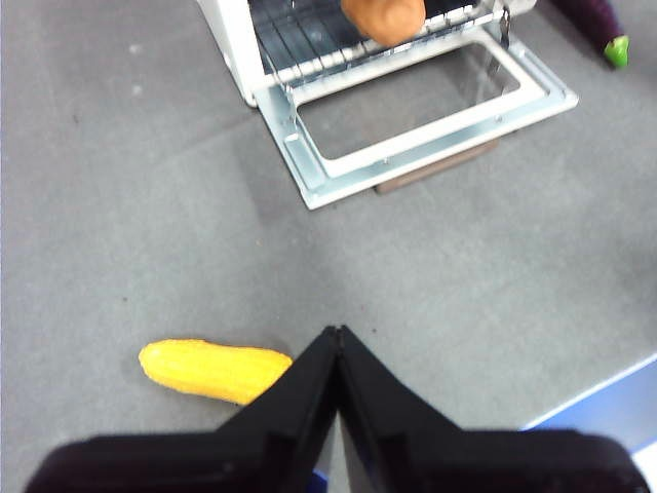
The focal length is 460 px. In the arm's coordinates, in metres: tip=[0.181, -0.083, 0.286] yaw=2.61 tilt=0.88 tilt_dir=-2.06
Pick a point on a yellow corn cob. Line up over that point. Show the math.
Yellow corn cob: at (216, 371)
Spot straight below the gripper: (357, 461)
Offset right in the picture: about -0.108 m
Offset up in the picture: about 0.062 m
Picture right, in the arm's axes = (cos(yaw), sin(yaw)) = (cos(2.61), sin(2.61)) = (-0.862, 0.507)
Picture up, in the arm's axes = (-sin(yaw), cos(yaw)) = (-0.507, -0.862)
Move = offset right * picture right + offset up * picture up = -0.108 * (-0.862, 0.507) + 0.062 * (-0.507, -0.862) = (0.062, -0.108) m
Target = tip + move = (0.181, -0.083) + (0.062, -0.108) = (0.243, -0.191) m
Distance to move = sqrt(0.062^2 + (-0.108)^2) = 0.125 m
Lined up before moving (within 0.02 m)? 0.125 >= 0.02, so no
